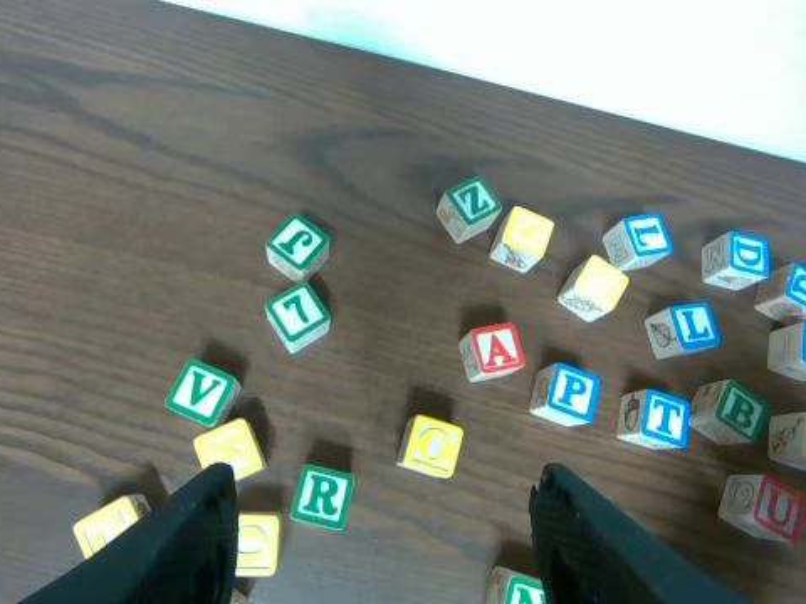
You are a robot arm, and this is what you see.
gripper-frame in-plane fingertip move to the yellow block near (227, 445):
left: 0.09 m, then down: 0.13 m
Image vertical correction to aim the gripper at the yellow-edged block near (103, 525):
down
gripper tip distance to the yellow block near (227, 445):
0.23 m
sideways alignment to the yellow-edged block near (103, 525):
left: 0.14 m
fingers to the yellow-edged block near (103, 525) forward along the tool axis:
0.13 m
